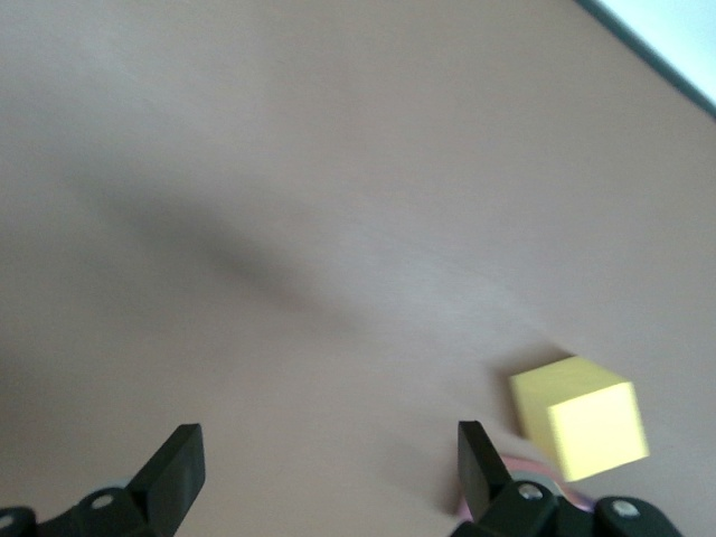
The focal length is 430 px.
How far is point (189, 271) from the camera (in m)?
0.34
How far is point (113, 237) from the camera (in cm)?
32.8
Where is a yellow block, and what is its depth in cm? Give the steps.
Location: (577, 408)
Edge pixels: (563, 360), (598, 472)
Size in the image = √((598 − 563)² + (472 − 360)²) = 117 px
Real size ≈ 8.6 cm
Distance = focal length × real size ÷ size in the image = 430 × 8.6 ÷ 117 = 31.6 cm
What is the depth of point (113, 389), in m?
0.34
